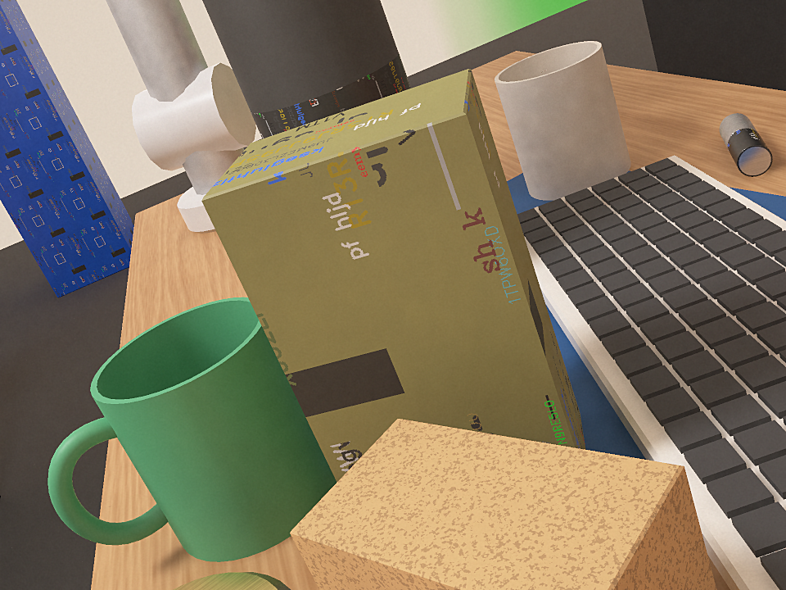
I'd like to know the distance between the point at column 187, row 61 and the box at column 396, row 274. Roughly is fine. Answer in a sentence. My estimate is 615 mm.
Depth to the battery at column 745, row 145, please. Roughly is fine. Tell me briefly. 527 mm.
Report the depth value at the box at column 396, row 274. Roughly is fine. Answer in a sentence. The depth is 284 mm.
Which sits further from the lens, the mug at column 563, row 120 or the point at column 275, row 357? Answer in a sentence. The mug at column 563, row 120 is the farther one.
